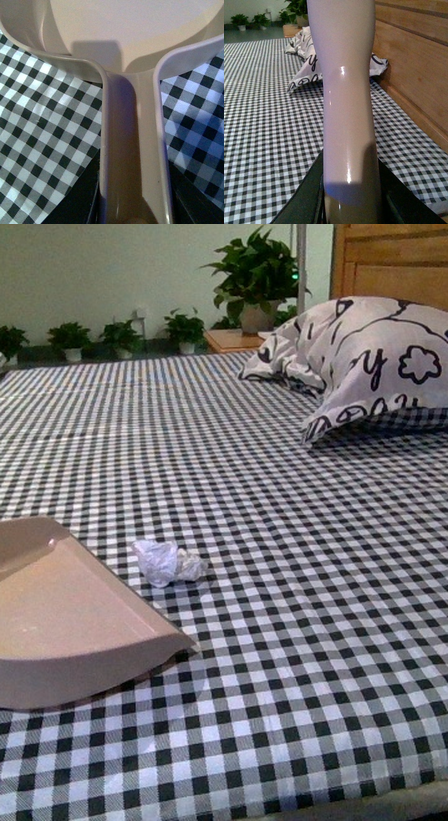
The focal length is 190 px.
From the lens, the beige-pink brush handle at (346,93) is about 3.3in away.
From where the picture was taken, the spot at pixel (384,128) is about 22.9in away.
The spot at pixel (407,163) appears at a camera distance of 18.4in.
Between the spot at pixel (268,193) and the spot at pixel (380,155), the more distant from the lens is the spot at pixel (380,155).
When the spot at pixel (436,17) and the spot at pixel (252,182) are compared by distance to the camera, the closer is the spot at pixel (252,182).
